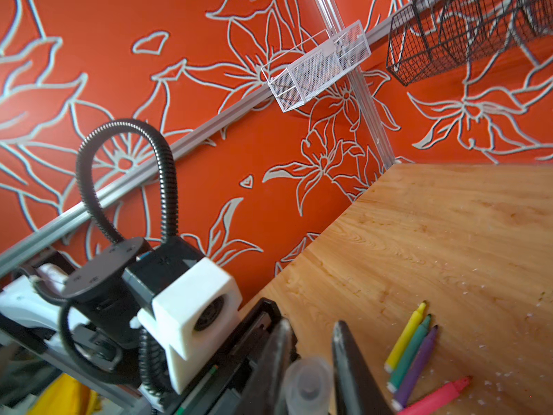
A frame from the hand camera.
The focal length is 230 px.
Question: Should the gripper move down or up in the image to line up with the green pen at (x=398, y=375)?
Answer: down

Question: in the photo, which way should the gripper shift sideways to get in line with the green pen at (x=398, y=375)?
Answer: right

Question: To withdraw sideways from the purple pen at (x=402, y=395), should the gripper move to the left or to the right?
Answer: left

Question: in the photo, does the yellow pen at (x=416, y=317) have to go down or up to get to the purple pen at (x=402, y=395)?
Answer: down

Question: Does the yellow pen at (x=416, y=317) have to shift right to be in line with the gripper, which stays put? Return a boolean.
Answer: False

